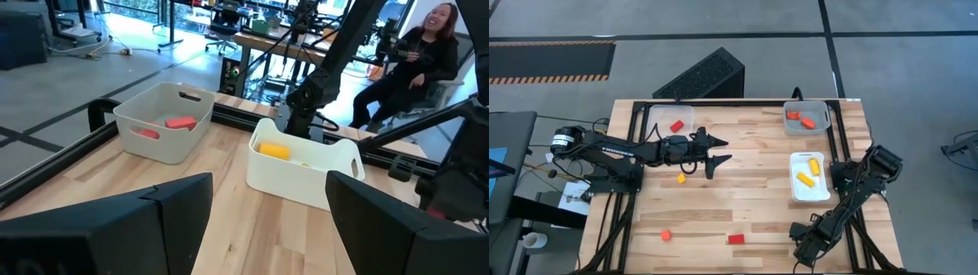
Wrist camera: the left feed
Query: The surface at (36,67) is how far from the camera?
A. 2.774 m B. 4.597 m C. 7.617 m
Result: A
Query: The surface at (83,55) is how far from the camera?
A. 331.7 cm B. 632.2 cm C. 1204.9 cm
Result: A
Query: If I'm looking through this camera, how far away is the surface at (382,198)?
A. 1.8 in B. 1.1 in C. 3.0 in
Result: C
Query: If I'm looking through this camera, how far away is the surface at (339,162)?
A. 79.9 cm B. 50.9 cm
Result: B
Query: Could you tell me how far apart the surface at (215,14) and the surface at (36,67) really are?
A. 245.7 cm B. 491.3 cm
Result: A
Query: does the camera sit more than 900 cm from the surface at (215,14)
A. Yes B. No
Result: B
